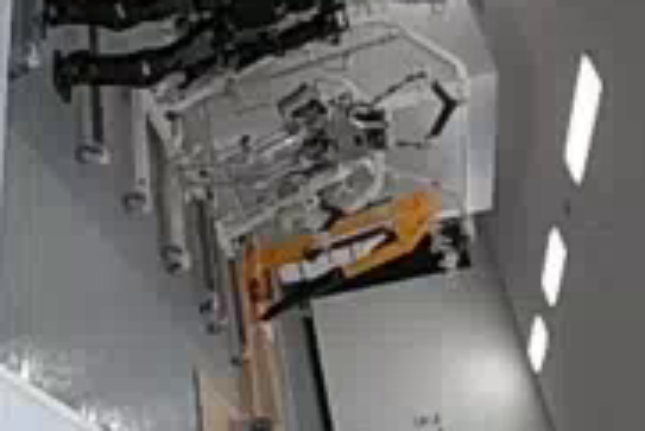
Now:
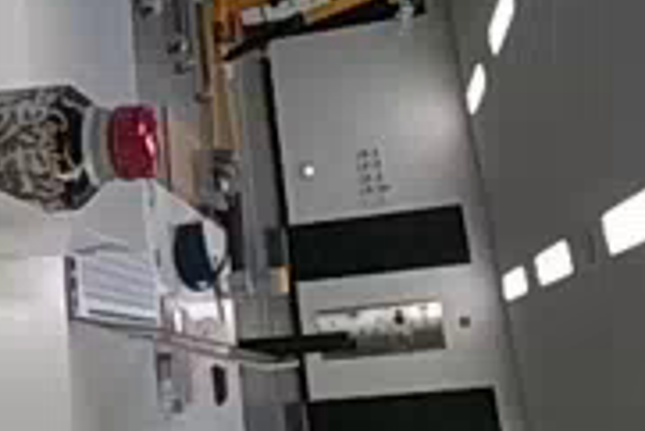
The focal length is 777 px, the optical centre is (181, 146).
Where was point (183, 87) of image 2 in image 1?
[218, 348]
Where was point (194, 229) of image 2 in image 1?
out of view
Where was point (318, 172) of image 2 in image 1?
out of view
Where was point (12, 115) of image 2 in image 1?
out of view
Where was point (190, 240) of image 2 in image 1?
out of view
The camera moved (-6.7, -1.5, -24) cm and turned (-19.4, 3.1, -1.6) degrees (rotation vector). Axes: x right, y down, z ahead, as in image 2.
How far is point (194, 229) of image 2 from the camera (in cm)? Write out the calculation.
In image 1: out of view, so can't triangulate
Depth ≈ 146.9 cm
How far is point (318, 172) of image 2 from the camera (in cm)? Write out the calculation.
In image 1: out of view, so can't triangulate
Depth ≈ 810.7 cm
